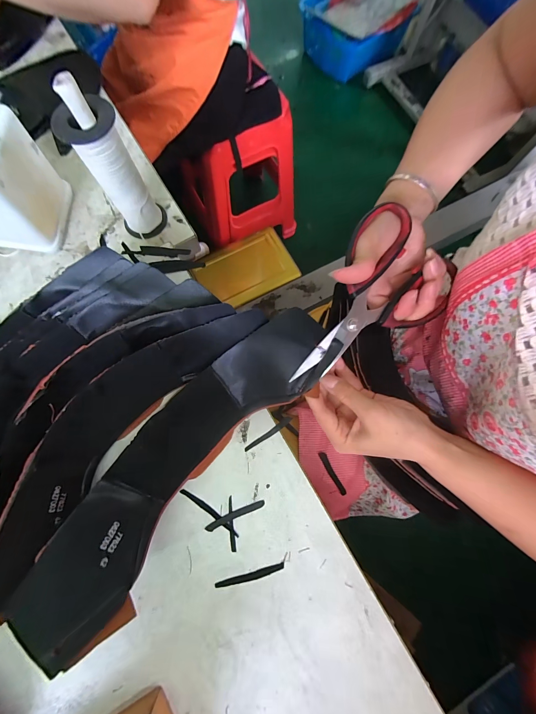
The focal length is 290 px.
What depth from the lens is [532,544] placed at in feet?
0.802

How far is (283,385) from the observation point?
10.86 inches

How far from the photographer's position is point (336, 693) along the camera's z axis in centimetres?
26.0

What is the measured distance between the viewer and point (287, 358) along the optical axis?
0.903 feet

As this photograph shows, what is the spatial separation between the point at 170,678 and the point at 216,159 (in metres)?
1.028

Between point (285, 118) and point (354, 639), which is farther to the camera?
point (285, 118)

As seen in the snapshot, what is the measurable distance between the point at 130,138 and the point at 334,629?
682 mm

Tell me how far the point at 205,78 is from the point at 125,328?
0.662 meters

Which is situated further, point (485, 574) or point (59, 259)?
point (485, 574)

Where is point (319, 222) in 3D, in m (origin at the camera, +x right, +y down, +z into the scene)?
(0.226, -0.589, 1.265)

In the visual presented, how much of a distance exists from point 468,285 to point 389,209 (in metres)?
0.099

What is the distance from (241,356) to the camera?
287 millimetres

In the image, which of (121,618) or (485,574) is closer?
(121,618)

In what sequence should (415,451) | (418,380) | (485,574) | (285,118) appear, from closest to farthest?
(415,451), (418,380), (285,118), (485,574)

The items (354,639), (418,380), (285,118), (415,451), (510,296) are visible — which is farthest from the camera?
(285,118)

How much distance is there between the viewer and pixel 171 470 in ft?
0.956

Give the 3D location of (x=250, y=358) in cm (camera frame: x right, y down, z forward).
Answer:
(-1.7, 0.2, 28.5)

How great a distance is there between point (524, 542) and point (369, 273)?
0.269m

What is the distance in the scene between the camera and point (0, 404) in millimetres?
270

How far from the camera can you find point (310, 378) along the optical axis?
0.266 meters

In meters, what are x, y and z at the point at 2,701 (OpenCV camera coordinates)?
(-0.245, 0.318, 0.266)

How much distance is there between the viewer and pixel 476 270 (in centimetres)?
23.1

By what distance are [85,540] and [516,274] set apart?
1.276 ft
